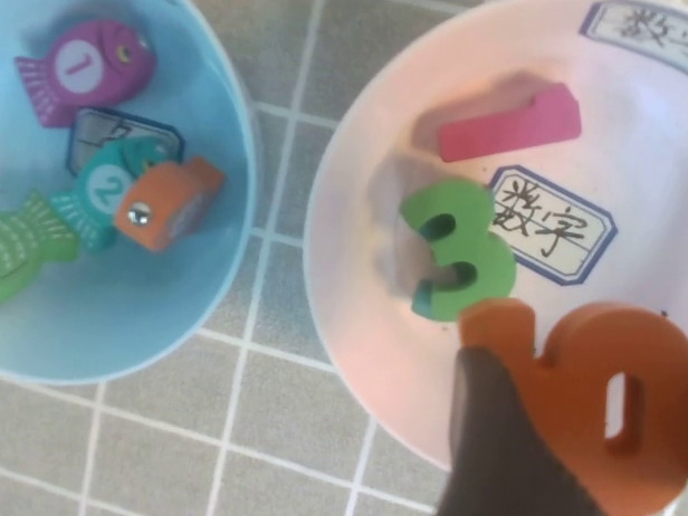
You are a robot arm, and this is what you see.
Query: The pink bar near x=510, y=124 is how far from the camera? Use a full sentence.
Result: The pink bar near x=510, y=124 has a depth from the camera of 18.9 centimeters.
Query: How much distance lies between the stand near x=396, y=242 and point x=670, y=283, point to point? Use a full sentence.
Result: There isn't a stand in this view.
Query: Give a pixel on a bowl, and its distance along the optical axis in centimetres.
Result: x=359, y=217, 20.1 centimeters
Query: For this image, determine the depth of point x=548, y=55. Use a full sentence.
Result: From the viewpoint of this photo, point x=548, y=55 is 18.3 centimeters away.
